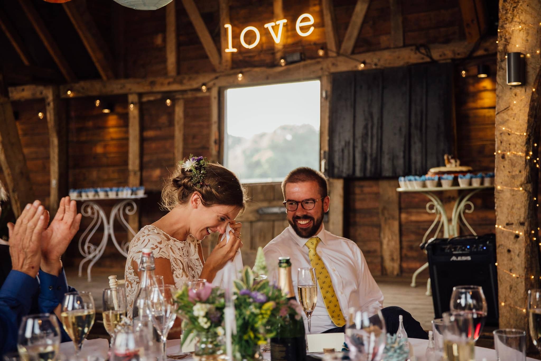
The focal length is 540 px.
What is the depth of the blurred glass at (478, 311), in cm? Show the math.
Endpoints: (474, 285), (474, 340)
Physical span: about 13.9 cm
Span in pixels = 340 - 285 = 55 px
Depth = focal length * physical span / span in pixels = 540 * 13.9 / 55 = 136.5 cm
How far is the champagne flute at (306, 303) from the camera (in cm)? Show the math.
Endpoints: (305, 267), (310, 333)
Physical span: about 20.2 cm
Span in pixels = sqrt((310 - 305)^2 + (333 - 267)^2) = 66 px
Depth = focal length * physical span / span in pixels = 540 * 20.2 / 66 = 165.3 cm
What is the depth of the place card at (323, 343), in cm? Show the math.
Endpoints: (307, 342), (344, 340)
Physical span: about 11.0 cm
Span in pixels = sqrt((344 - 307)^2 + (342 - 340)^2) = 37 px
Depth = focal length * physical span / span in pixels = 540 * 11.0 / 37 = 160.5 cm
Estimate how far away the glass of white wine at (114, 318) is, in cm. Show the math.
Endpoints: (111, 287), (111, 343)
Physical span: about 15.3 cm
Span in pixels = 343 - 287 = 56 px
Depth = focal length * physical span / span in pixels = 540 * 15.3 / 56 = 147.5 cm
